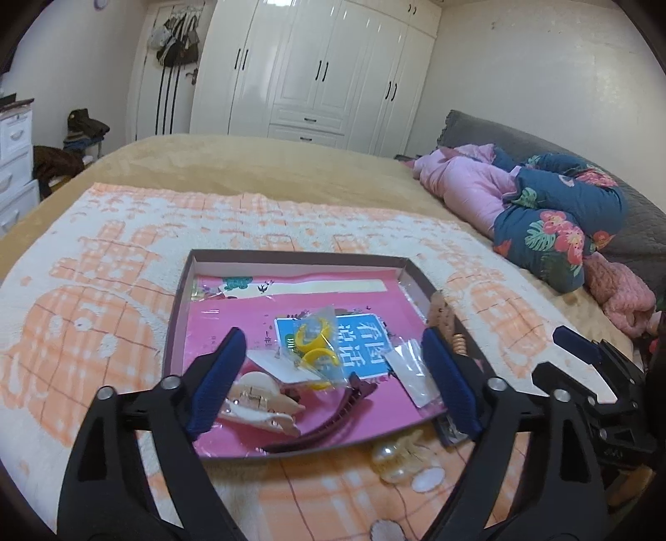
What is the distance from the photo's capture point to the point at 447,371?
84 millimetres

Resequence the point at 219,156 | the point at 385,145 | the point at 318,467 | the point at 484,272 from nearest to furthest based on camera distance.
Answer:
the point at 318,467 → the point at 484,272 → the point at 219,156 → the point at 385,145

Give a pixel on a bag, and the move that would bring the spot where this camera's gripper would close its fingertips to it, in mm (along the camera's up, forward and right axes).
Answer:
(283,368), offset (-45, 53, -37)

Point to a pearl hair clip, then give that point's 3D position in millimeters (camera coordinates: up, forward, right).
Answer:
(398, 454), at (-139, 146, 48)

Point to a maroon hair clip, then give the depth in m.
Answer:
(336, 418), 0.163 m

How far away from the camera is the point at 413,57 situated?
204.8cm

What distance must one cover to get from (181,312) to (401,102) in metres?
2.991

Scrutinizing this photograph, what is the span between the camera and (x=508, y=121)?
1436 mm

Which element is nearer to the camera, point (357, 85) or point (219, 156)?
point (219, 156)

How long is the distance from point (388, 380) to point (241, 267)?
0.211 meters

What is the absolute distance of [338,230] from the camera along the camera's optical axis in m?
0.462

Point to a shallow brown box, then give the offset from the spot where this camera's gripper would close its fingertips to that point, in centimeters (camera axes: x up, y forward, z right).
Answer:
(180, 291), offset (0.9, 8.7, -14.8)

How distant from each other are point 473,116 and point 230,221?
7.672ft

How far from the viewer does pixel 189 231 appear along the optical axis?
359mm

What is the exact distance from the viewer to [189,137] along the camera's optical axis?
1.109 m

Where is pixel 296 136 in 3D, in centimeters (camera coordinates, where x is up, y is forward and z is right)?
(129.1, 233.5, -36.0)

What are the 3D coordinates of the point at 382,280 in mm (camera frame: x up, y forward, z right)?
(-22, 371, 74)

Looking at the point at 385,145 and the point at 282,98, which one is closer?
the point at 282,98

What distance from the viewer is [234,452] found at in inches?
5.51

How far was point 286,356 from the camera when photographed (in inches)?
8.17

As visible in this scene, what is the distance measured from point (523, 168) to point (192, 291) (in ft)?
3.165
